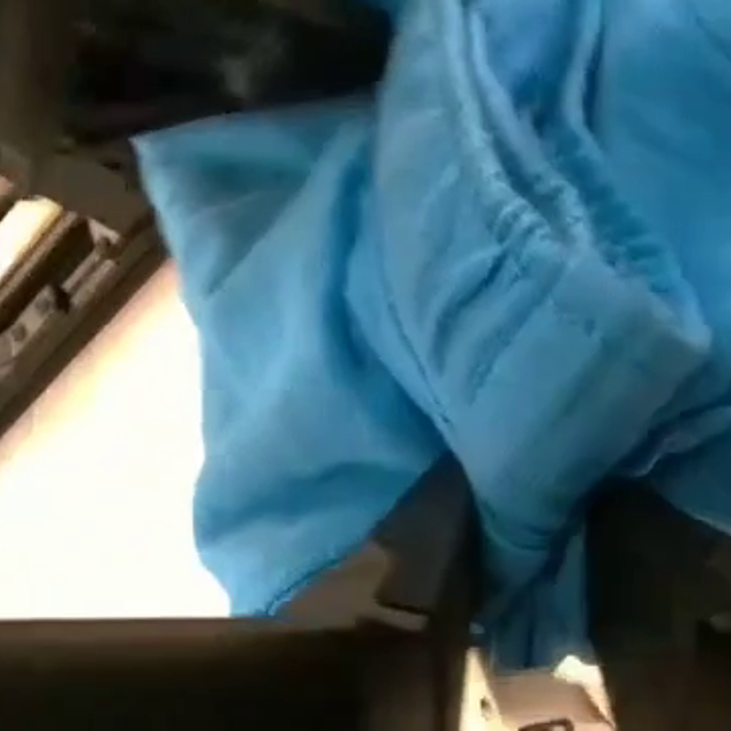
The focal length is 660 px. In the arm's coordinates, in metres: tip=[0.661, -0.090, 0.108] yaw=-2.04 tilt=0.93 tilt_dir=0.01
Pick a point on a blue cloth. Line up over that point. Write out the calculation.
Blue cloth: at (648, 254)
Where the gripper would land: (517, 480)
Error right in the image ≈ 0.028 m
Error up in the image ≈ 0.028 m
Image right, in the arm's axes = (cos(yaw), sin(yaw)) = (cos(-2.04), sin(-2.04)) = (-0.452, -0.892)
Image up, in the arm's axes = (-sin(yaw), cos(yaw)) = (0.892, -0.452)
Move = error right · image right + error up · image up = 0.028 · (-0.452, -0.892) + 0.028 · (0.892, -0.452) = (0.012, -0.038) m
Goal = tip + move = (0.661, -0.090) + (0.012, -0.038) = (0.673, -0.128) m
Distance to move = √(0.012² + (-0.038)²) = 0.040 m
Lined up before moving (within 0.02 m)? 0.040 ≥ 0.02, so no
